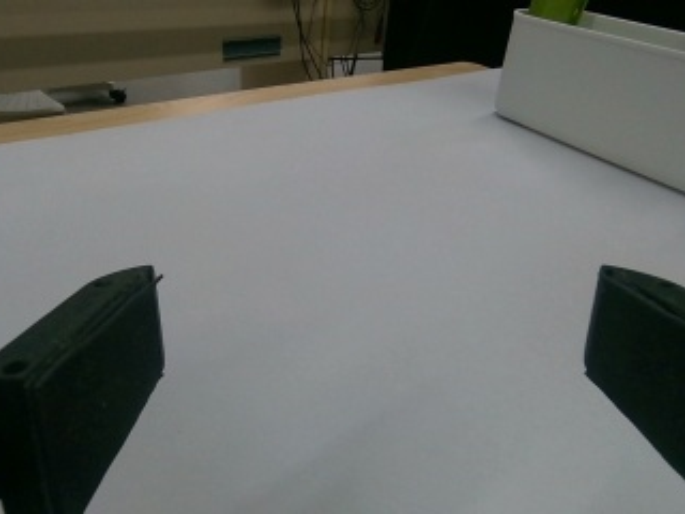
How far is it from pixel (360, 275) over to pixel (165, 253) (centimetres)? 10.7 cm
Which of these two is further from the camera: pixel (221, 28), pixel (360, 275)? pixel (221, 28)
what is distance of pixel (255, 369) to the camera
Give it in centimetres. 19.5 cm
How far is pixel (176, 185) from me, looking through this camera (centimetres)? 30.8 cm
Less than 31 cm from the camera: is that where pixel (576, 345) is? yes
